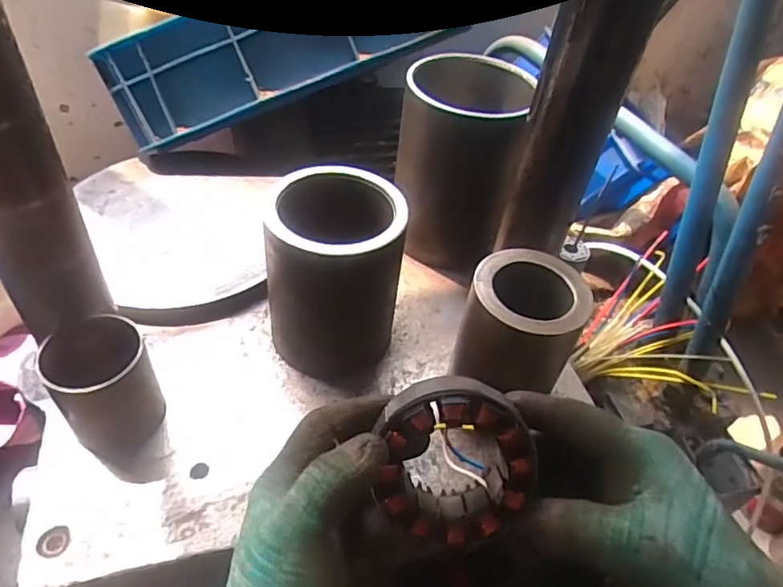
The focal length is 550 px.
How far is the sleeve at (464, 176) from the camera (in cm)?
59.4
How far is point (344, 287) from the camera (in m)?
0.432
